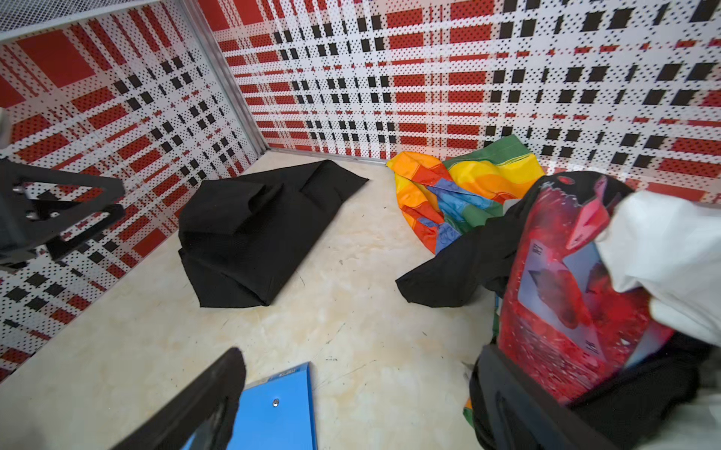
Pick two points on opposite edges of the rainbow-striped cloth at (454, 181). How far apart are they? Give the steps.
Physical size ≈ 27.1 cm
Opposite edges: (402, 212), (521, 142)
Apparent size = √((521 − 402)² + (212 − 142)²) = 138 px
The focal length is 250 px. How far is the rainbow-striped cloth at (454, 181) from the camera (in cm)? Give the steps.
Depth = focal length × physical size ÷ apparent size = 250 × 27.1 ÷ 138 = 49.1 cm
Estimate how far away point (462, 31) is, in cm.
43.3
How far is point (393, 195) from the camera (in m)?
0.548
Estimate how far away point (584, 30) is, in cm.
36.8
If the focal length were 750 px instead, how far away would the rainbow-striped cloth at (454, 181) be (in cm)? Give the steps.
Depth = focal length × physical size ÷ apparent size = 750 × 27.1 ÷ 138 = 147.3 cm
